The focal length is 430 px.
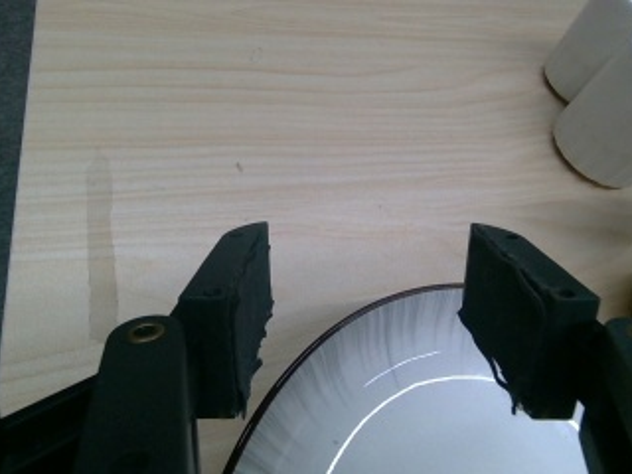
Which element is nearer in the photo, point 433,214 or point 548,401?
point 548,401

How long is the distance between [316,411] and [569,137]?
21.5cm

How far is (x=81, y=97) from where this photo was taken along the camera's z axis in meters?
0.208

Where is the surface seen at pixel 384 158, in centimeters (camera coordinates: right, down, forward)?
(3.6, -4.1, 22.6)

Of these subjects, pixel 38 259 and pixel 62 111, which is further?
pixel 62 111

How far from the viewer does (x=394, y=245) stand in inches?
7.90

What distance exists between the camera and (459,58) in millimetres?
284

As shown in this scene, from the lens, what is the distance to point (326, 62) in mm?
256

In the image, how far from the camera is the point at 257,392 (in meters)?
0.158

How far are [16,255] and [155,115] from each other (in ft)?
0.288

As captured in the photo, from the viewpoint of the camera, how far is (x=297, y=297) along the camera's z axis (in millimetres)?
179

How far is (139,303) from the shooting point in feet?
0.545

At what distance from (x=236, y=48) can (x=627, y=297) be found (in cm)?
25.0

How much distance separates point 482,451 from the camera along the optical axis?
157 millimetres

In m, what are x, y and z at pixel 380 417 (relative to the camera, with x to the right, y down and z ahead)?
(0.023, 0.064, 0.150)

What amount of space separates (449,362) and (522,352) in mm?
84

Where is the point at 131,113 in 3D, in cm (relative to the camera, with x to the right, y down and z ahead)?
(-8.9, -6.0, 21.0)

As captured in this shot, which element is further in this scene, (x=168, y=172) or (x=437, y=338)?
(x=168, y=172)

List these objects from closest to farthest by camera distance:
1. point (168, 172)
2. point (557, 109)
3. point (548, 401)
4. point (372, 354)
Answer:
point (548, 401)
point (372, 354)
point (168, 172)
point (557, 109)

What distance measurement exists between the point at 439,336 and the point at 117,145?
0.163 metres

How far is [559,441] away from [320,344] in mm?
107

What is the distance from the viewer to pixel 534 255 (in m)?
0.084

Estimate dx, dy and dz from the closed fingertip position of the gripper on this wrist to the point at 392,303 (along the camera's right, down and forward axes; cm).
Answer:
(1.1, 1.4, 2.8)

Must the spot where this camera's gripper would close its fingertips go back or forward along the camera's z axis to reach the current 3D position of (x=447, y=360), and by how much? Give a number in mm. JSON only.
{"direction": "forward", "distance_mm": 43}

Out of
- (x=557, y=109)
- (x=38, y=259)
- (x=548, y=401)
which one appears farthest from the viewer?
(x=557, y=109)

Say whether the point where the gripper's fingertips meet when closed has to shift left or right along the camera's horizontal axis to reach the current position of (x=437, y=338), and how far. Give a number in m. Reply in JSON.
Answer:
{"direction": "right", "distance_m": 0.030}

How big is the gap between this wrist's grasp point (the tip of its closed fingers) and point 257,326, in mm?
35
